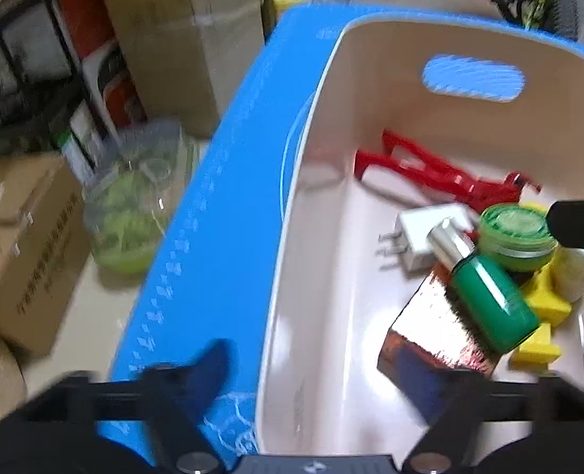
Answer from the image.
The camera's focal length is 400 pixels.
1. Give me the difference in range between the blue mat @ (230, 204) and the patterned box @ (443, 337), the first being farther. In mm, please. Roughly is fine.
Taking the patterned box @ (443, 337) as the reference, the blue mat @ (230, 204) is farther away by 125 mm.
2. Which of the beige bin @ (580, 66) or the point at (177, 55) is the shorter distance from the camera?
The beige bin @ (580, 66) and the point at (177, 55) differ in depth, and the closer of them is the beige bin @ (580, 66).
3. Work out how far the point at (456, 130) is from the camera's viewpoint. In mm, please. Roughly is fine.
The camera is separated from the point at (456, 130) by 299 mm.
4. Give me the depth of the green bottle @ (490, 294). In mm, please. Roughly is fine.
The green bottle @ (490, 294) sits 176 mm from the camera.
5. Please tell me the depth of the round green tin @ (517, 230) as seen from the camera. In mm, please. Roughly is fine.
The round green tin @ (517, 230) appears at a camera distance of 197 mm.
6. Depth-wise, which is further back, the point at (255, 46) or the point at (150, 27)?
In terms of distance to the camera, between the point at (255, 46) and the point at (150, 27) the larger belongs to the point at (255, 46).
7. What's the depth to the point at (494, 222) in mm? Roughly is fine.
The camera sees the point at (494, 222) at a depth of 204 mm.
